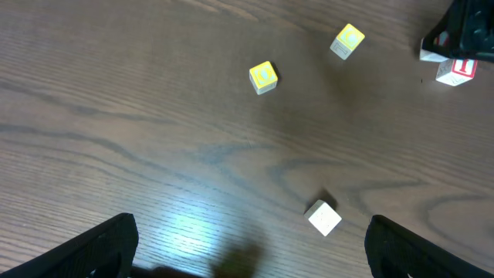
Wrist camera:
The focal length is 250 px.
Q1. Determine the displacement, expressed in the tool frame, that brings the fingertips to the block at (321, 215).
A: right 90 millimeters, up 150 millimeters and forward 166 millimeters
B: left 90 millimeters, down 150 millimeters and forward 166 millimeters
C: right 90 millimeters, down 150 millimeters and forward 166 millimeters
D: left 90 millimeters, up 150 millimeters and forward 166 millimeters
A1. C

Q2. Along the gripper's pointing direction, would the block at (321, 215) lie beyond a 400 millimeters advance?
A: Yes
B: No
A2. B

